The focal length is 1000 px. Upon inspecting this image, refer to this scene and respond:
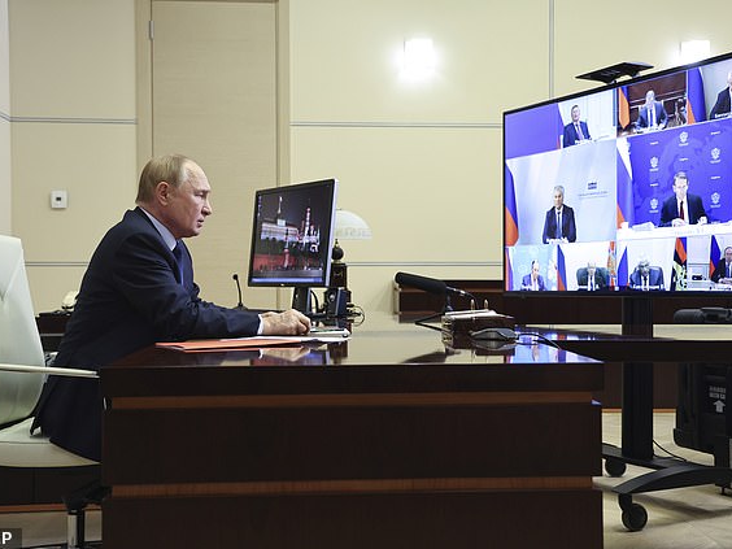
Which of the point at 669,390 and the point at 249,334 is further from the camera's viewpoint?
the point at 669,390

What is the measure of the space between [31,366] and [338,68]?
3.89 metres

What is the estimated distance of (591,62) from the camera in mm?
6127

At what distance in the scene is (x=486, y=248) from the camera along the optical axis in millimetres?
6104

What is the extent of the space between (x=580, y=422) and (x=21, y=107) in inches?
200

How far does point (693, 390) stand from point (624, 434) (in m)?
0.57

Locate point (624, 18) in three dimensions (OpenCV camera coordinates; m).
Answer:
(1.60, -1.58, 6.14)

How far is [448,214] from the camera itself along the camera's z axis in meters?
6.09

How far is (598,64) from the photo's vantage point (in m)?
6.13

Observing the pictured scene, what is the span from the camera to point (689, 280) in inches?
103

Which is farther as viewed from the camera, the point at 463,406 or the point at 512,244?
the point at 512,244

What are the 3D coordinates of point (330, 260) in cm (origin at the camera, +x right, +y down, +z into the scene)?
(-13, -5, 362)

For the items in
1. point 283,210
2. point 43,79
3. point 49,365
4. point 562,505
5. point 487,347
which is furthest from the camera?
point 43,79

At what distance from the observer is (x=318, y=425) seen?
62.4 inches

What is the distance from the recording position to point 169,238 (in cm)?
283

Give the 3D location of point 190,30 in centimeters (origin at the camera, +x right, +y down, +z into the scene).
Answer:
(-106, -147, 602)

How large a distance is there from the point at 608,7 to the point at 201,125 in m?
2.60

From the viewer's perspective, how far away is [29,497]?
3.76 m

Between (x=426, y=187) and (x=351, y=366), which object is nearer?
(x=351, y=366)

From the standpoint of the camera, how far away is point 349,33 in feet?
19.9

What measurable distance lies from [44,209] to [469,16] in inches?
110

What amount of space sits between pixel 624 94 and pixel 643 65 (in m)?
0.39

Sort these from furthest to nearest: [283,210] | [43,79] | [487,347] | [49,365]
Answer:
1. [43,79]
2. [283,210]
3. [49,365]
4. [487,347]
